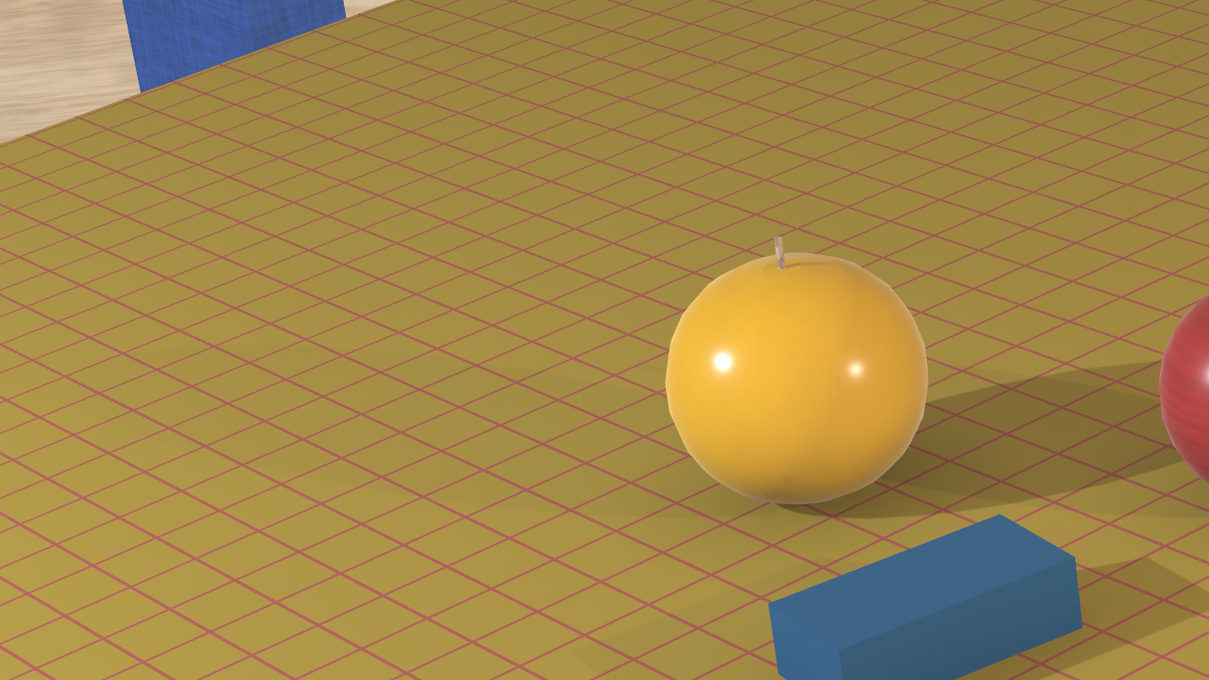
1.6 m — is the block at (931, 609) closer than that to the camera? -> yes
Give me the depth of the surface at (833, 589). Round it. Answer in a sentence. -> The camera sees the surface at (833, 589) at a depth of 1.2 m.
what depth is the surface at (1206, 641) at
Round it. Answer in a sentence. -> Measured from the camera, the surface at (1206, 641) is 1.2 m away.
Please estimate how far the surface at (53, 641) lies from the block at (931, 609). Round it. Answer in a sentence. -> The actual distance between the surface at (53, 641) and the block at (931, 609) is close to 0.3 m.
Give the depth of the surface at (870, 395) relative to the camera. Round it. Answer in a sentence. -> The surface at (870, 395) sits 1.2 m from the camera.
